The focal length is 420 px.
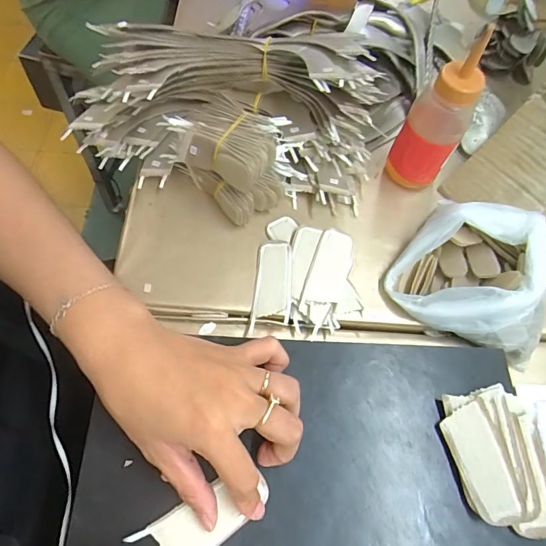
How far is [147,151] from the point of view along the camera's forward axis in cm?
38.2

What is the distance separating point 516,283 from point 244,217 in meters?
0.22

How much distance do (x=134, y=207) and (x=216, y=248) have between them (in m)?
0.08

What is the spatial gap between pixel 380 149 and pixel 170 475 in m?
0.35

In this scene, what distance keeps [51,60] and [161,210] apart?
617mm

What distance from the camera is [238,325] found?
0.35 m

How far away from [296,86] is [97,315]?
274 millimetres

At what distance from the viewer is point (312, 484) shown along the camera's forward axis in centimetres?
27.7

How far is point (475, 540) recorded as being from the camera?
268mm

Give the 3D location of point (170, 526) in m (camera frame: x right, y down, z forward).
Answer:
(-0.063, 0.156, 0.259)

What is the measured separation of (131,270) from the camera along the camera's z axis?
352mm

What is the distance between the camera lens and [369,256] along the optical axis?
0.38 m

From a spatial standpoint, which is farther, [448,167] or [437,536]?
[448,167]

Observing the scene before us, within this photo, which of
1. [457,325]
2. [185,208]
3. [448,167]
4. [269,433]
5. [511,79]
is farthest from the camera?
[511,79]

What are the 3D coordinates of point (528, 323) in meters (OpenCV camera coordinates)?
(0.200, 0.039, 0.330)

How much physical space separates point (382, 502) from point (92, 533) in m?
0.18

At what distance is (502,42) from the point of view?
0.48 meters

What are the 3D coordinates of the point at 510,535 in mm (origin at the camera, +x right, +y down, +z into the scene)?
(153, 169, 271)

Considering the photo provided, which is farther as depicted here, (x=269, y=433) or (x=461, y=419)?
(x=461, y=419)

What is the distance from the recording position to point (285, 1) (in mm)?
465

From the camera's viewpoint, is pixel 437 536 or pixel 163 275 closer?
pixel 437 536

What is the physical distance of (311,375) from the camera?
31.1 cm

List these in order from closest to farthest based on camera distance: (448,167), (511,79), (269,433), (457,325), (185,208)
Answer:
1. (269,433)
2. (457,325)
3. (185,208)
4. (448,167)
5. (511,79)
